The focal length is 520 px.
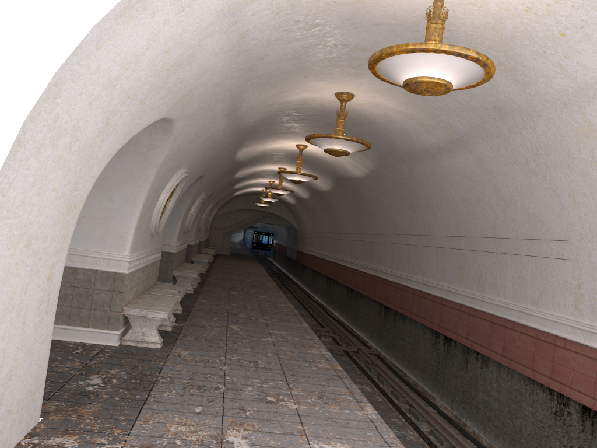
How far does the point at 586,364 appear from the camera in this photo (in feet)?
19.8

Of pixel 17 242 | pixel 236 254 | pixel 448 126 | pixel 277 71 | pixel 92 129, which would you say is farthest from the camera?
pixel 236 254

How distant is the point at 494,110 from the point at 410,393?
5.56 m

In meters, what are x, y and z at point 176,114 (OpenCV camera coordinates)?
(-1.31, -1.17, 5.56)

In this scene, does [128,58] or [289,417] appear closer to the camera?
[128,58]

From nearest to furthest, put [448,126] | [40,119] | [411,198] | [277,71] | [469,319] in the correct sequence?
[40,119], [277,71], [448,126], [469,319], [411,198]

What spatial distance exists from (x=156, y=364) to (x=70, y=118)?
3.90 meters

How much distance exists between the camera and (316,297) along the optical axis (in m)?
24.3

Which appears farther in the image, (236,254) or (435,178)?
(236,254)

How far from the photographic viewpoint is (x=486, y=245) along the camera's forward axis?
8.47m

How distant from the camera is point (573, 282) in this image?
6.35 meters

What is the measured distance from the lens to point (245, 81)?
622cm

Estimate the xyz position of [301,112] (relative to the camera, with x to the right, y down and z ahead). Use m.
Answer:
(0.06, -1.97, 9.15)

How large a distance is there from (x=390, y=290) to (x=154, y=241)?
22.1 feet

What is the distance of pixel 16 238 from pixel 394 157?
8.04m

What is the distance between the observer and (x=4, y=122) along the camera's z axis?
4.59 meters

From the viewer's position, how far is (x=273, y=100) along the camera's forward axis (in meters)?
7.82

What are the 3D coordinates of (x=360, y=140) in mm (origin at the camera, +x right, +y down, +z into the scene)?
(892, -1202, 7429)

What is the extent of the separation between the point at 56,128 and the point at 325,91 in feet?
17.1

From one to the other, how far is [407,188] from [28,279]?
8.54 m

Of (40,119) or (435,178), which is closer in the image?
(40,119)

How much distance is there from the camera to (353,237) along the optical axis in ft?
58.4

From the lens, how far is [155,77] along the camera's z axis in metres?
4.12
